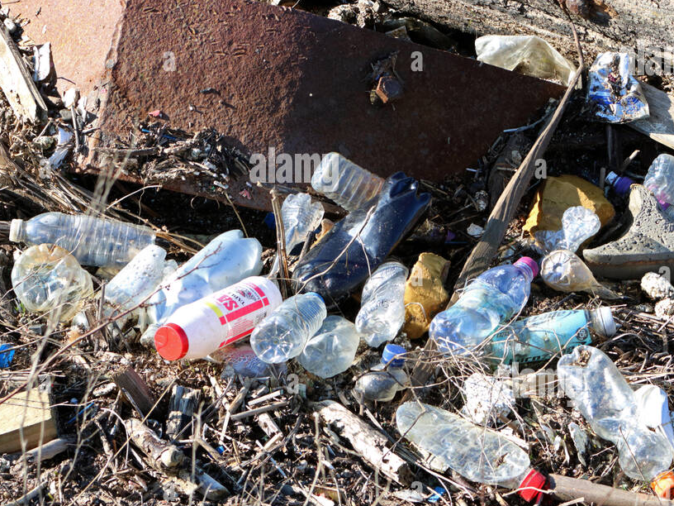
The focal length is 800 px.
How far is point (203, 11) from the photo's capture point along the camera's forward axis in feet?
8.74

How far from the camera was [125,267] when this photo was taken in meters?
2.63

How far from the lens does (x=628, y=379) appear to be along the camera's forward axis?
7.95ft

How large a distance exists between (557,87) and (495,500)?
1586 millimetres

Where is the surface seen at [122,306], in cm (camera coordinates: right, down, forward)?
(-67, 17, 250)

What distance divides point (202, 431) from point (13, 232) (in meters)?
0.98

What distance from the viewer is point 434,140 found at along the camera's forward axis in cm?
289

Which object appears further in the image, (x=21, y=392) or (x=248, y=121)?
(x=248, y=121)

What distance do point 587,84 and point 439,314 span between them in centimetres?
114

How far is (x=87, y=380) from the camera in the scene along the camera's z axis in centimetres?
233

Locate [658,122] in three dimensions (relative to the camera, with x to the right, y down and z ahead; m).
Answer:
(1.19, -0.48, 3.03)

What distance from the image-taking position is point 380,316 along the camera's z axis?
2.53 m

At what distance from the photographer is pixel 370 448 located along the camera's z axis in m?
2.22

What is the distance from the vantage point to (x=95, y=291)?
259cm

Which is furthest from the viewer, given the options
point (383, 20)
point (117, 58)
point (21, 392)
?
point (383, 20)

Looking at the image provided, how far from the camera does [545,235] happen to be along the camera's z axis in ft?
9.17

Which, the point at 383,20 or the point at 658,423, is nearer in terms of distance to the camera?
the point at 658,423

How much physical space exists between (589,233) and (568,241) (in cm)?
7

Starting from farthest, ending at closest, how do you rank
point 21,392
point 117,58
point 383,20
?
1. point 383,20
2. point 117,58
3. point 21,392

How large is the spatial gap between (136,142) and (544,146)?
1422 millimetres

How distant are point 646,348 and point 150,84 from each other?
178 centimetres

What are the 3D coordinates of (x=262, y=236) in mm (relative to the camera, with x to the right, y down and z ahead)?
(-265, -58, 2831)
